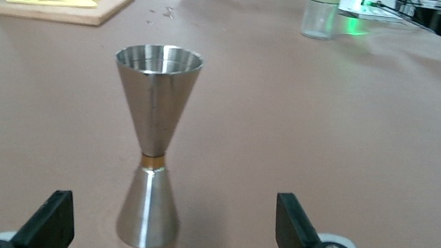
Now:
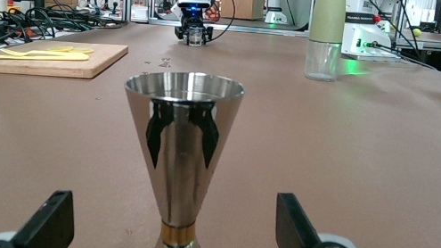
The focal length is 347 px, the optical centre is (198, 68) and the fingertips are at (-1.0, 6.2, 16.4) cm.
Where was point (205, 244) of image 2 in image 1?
[176, 172]
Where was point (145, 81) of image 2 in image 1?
[131, 51]
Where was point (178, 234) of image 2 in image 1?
[153, 161]
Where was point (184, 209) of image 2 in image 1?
[156, 145]
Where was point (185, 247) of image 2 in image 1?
[157, 171]
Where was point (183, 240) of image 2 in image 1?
[156, 166]
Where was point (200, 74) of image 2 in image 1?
[174, 47]
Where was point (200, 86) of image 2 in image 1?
[173, 56]
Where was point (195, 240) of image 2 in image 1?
[165, 166]
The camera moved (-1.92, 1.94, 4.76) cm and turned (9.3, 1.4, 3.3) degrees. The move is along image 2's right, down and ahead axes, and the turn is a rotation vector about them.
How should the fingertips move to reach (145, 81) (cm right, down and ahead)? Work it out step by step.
Same point in image 1: (131, 51)
Lens distortion: small
With the camera's turn undone = (131, 51) rotated by (-9.3, -1.4, -3.3) degrees = (122, 112)
Parallax in y = 112 − 81 = 31 px
Pixels from centre = 112 − 68 = 44 px
Depth = (focal length × move down − pixels from centre × move ahead) / parallax = (347 × 1.94 − 44 × 4.76) / 31 = (673.18 − 209.44) / 31 = 463.74 / 31 = 15.0 cm
Right of the camera = (x − centre x) × depth / focal length = (145 − 198) × 15.0 / 347 = -2.3 cm
Down from the camera = (y − centre y) × depth / focal length = (81 − 68) × 15.0 / 347 = 0.6 cm
Offset = (right, down, depth) − fingertips = (-2.3, 0.6, 15.0) − (-1.0, 6.2, 16.4) = (-1.3, -5.6, -1.4) cm
Between the fingers? no
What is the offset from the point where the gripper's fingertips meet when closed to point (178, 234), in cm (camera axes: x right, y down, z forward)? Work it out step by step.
Same point in image 1: (153, 161)
Lens distortion: small
With the camera's turn undone = (153, 161) rotated by (-9.3, -1.4, -3.3) degrees = (149, 228)
Parallax in x = 149 − 178 = -29 px
Pixels from centre = 149 − 198 = -49 px
Depth = (focal length × move right − pixels from centre × move ahead) / parallax = (347 × (-1.92) − (-49) × 4.76) / (-29) = (-666.24 − (-233.24)) / (-29) = -433 / (-29) = 14.9 cm
Right of the camera = (x − centre x) × depth / focal length = (178 − 198) × 14.9 / 347 = -0.9 cm
Down from the camera = (y − centre y) × depth / focal length = (234 − 68) × 14.9 / 347 = 7.1 cm
Offset = (right, down, depth) − fingertips = (-0.9, 7.1, 14.9) − (-1.0, 6.2, 16.4) = (0.1, 0.9, -1.5) cm
Between the fingers? yes
